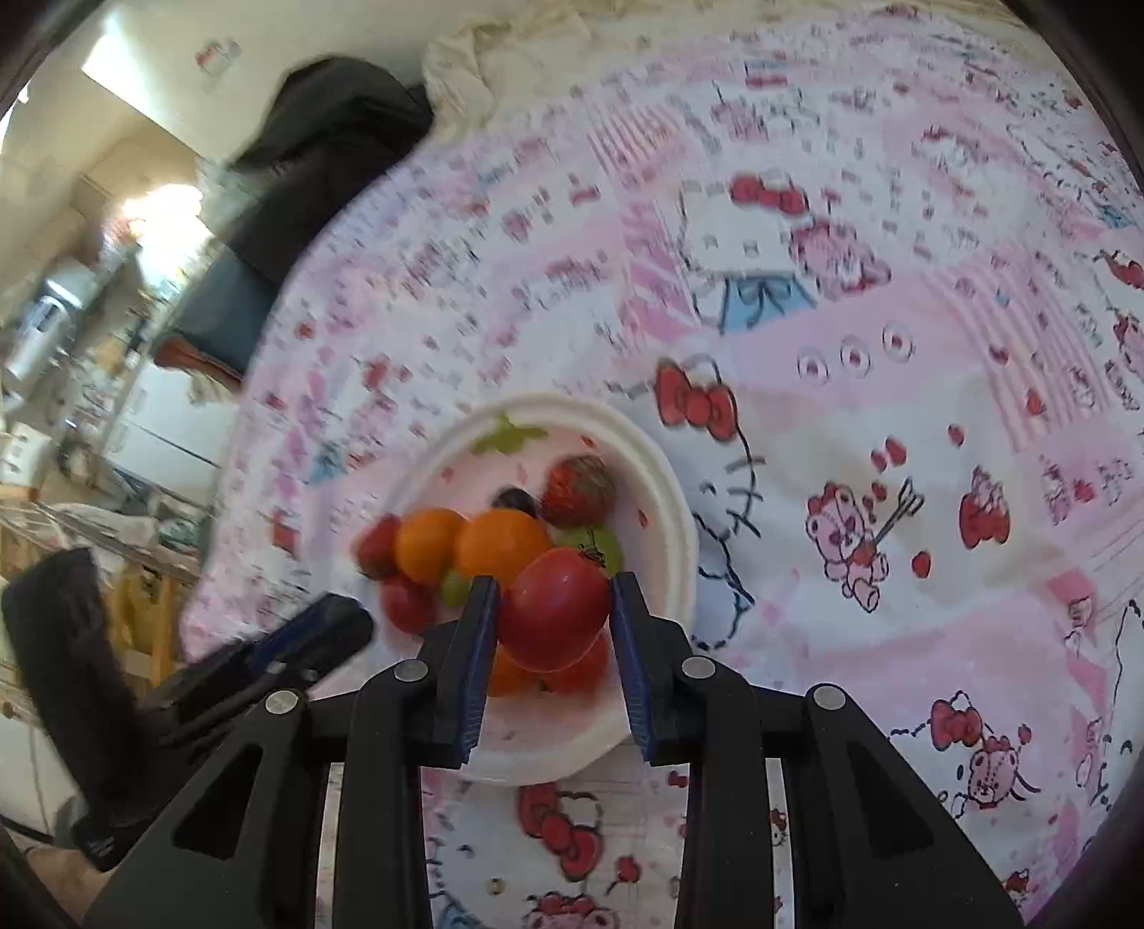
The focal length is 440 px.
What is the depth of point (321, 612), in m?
0.170
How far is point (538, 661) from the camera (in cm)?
11.6
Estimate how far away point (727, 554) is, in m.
0.170
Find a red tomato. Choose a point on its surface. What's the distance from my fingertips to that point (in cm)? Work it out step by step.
Where the fingertips would meet: pixel (558, 596), depth ≈ 12.9 cm
Red tomato: pixel (554, 611), depth ≈ 11.2 cm
Ahead = object depth - fingertip depth = 11.2 - 12.9 = -1.7 cm
Right of the fingertips ≈ -0.1 cm
Down from the fingertips ≈ -0.1 cm
Total distance = √(ahead² + right² + down²) = √((-1.7)² + (-0.1)² + (-0.1)²) = 1.7 cm
